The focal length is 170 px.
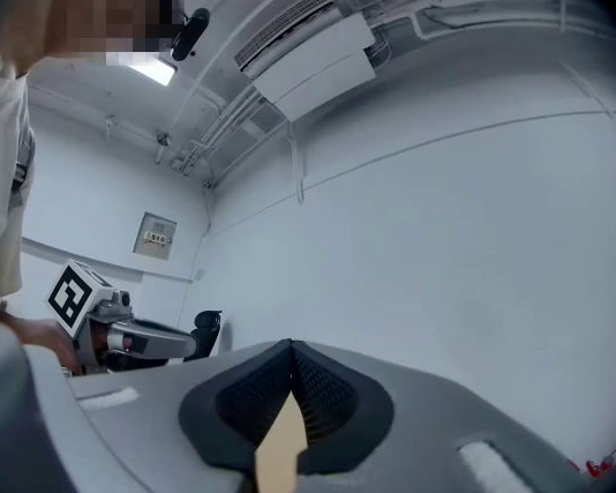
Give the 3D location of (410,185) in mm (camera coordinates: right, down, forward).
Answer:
(553, -332, 867)

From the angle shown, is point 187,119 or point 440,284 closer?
point 440,284

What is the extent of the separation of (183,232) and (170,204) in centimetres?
42.6

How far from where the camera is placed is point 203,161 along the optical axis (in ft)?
6.555

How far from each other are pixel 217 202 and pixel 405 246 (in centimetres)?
247.1

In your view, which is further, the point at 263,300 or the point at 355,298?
the point at 263,300

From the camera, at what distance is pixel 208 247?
2.108 meters

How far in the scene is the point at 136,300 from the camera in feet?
4.686

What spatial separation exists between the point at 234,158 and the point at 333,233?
199.6 centimetres

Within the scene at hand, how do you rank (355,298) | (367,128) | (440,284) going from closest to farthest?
(440,284), (355,298), (367,128)

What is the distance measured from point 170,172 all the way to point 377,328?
2919 millimetres

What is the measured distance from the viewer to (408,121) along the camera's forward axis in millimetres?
957

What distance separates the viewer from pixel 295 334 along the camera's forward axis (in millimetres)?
999

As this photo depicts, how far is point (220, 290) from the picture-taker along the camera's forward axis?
163.4 cm

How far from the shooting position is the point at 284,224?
4.420ft

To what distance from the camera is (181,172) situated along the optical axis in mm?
2074

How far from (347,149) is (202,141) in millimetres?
1710

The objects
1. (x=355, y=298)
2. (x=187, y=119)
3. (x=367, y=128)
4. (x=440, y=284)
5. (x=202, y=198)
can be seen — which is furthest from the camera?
(x=202, y=198)

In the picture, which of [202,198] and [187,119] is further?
[202,198]

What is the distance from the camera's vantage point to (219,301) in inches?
62.87

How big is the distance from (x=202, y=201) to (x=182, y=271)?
1077 mm

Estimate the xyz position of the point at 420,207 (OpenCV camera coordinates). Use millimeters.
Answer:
(567, -201, 807)

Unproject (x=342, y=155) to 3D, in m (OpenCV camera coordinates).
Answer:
(0.256, -0.669, 1.214)
